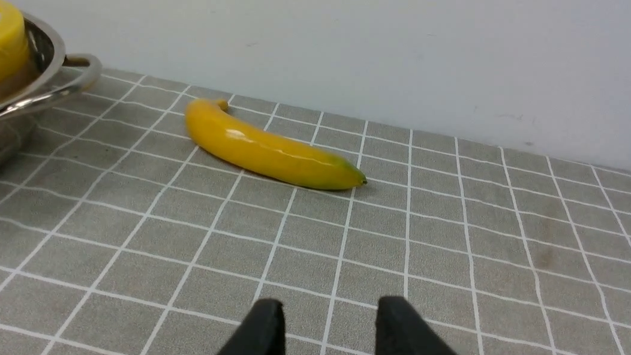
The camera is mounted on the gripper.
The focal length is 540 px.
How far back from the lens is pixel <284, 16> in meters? 0.566
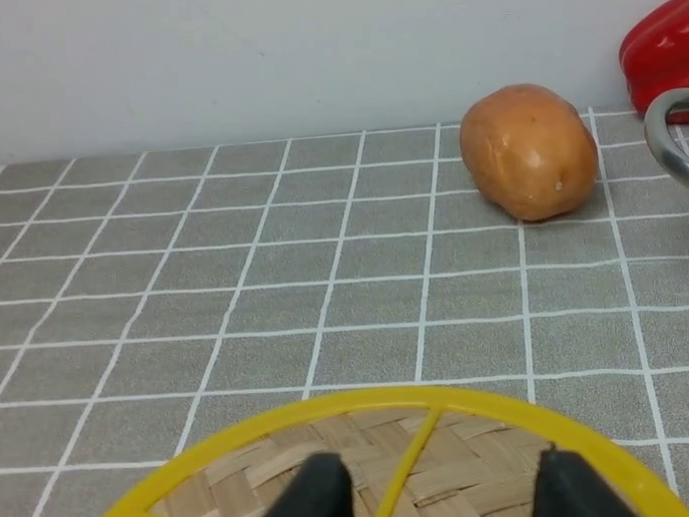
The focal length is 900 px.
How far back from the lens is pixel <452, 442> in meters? 0.285
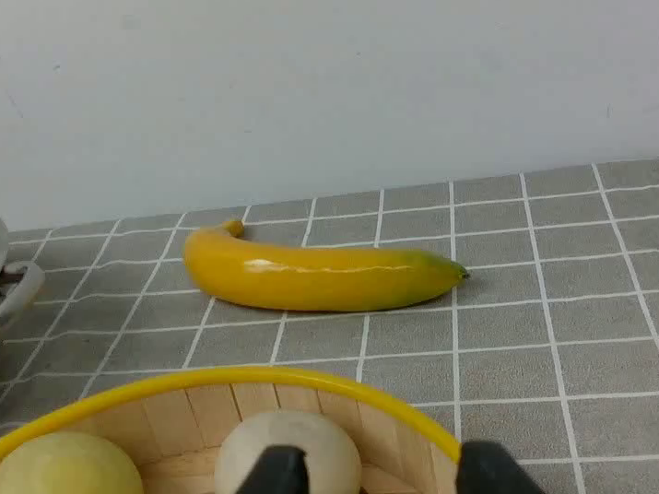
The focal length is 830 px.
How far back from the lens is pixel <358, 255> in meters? 0.470
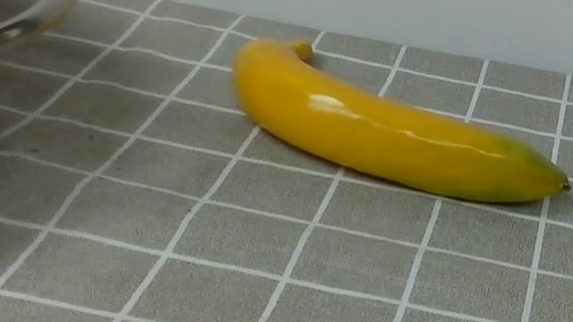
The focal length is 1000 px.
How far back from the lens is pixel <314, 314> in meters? 0.396
